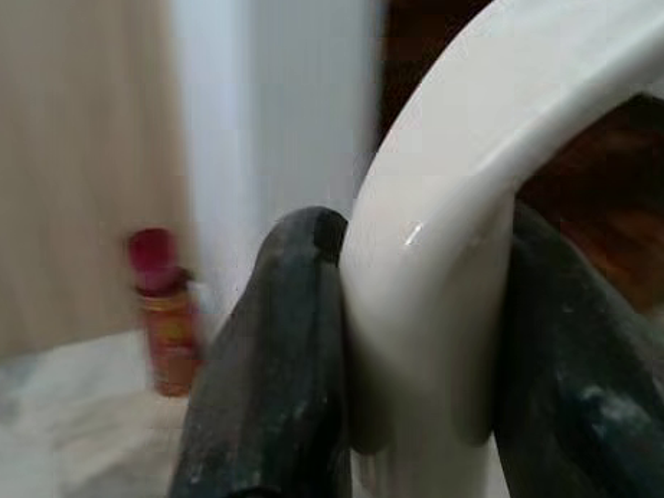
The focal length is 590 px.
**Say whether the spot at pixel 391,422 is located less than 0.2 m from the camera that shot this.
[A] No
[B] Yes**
[B]

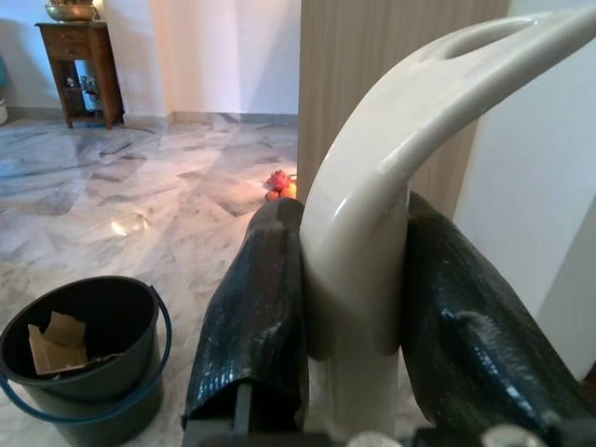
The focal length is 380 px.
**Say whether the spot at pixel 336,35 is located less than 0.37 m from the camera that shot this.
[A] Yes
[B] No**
[B]

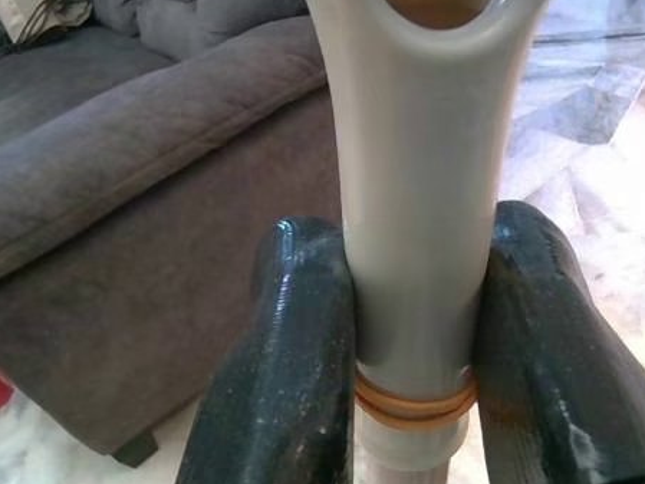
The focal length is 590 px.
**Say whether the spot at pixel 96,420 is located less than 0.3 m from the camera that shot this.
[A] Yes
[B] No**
[B]

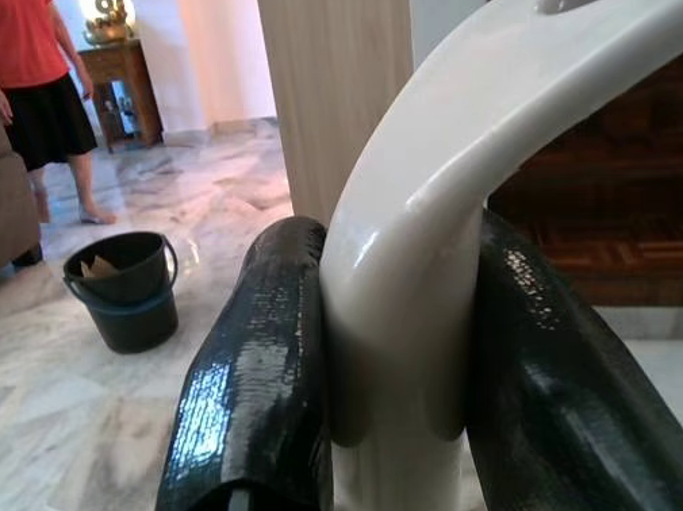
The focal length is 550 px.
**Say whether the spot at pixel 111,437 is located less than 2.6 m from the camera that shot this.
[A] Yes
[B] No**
[A]

